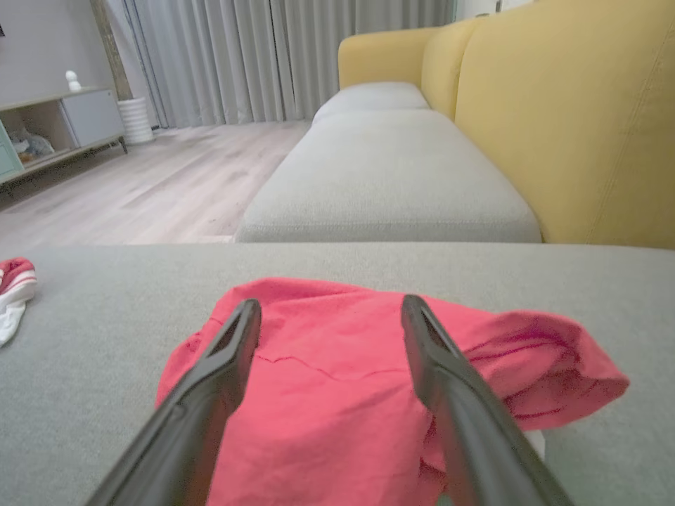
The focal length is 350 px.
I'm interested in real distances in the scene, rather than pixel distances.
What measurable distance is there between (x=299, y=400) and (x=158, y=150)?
325.5 centimetres

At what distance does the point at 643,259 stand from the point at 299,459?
0.45 m

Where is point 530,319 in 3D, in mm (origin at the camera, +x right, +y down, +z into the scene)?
(96, 33, 172)

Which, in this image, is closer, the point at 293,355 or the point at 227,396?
the point at 227,396

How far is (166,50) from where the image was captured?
3.55 m

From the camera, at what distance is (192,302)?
35.4 cm

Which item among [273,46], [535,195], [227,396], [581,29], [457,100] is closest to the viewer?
[227,396]

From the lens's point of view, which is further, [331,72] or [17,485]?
[331,72]

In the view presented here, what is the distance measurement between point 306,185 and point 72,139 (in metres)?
2.52

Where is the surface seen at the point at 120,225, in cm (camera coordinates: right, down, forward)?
(-100.7, -12.9, 158.6)

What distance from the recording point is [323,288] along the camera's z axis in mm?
299

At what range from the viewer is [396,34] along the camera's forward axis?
2703 mm

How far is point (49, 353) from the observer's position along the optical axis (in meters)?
0.30

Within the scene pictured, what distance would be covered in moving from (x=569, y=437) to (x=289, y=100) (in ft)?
12.84

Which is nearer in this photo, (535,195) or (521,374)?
(521,374)

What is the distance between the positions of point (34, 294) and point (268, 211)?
0.39m

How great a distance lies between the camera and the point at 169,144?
3120mm

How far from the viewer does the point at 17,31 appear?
7.489 feet

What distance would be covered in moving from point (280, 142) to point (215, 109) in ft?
4.69

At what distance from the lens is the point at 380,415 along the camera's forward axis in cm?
18.1

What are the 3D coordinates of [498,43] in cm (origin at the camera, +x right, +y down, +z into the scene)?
(43.7, -57.1, 99.1)

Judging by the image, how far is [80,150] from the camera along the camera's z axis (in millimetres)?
2429

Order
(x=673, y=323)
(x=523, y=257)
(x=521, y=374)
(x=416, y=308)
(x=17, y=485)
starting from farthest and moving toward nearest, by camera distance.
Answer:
1. (x=523, y=257)
2. (x=673, y=323)
3. (x=17, y=485)
4. (x=521, y=374)
5. (x=416, y=308)
